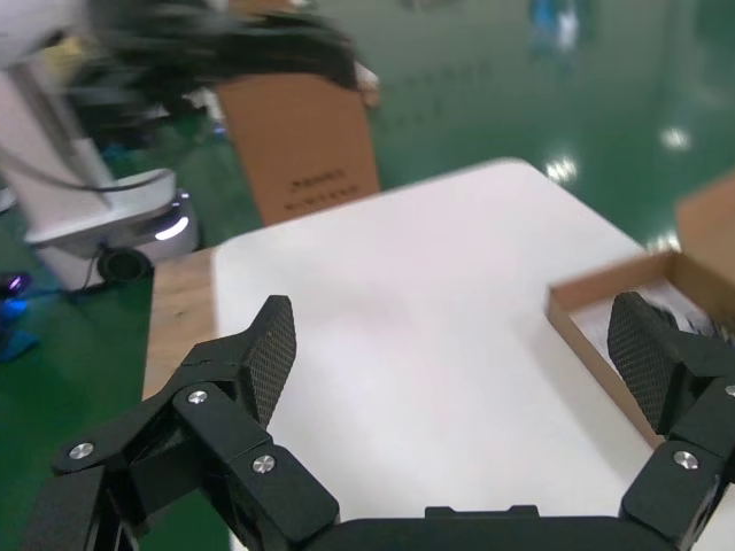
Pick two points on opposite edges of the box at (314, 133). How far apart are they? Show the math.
Real span ≈ 43.9 cm
Opposite edges: (239, 156), (366, 118)
Span in pixels = √((366 - 239)² + (156 - 118)²) = 133 px
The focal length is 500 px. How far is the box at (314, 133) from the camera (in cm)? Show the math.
Depth = focal length · real span / span in pixels = 500 · 43.9 / 133 = 165.0 cm
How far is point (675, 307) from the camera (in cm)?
58.9
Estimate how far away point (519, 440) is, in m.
0.495
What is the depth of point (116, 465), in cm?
8.7
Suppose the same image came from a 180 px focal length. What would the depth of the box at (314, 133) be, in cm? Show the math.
Depth = focal length · real span / span in pixels = 180 · 43.9 / 133 = 59.4 cm
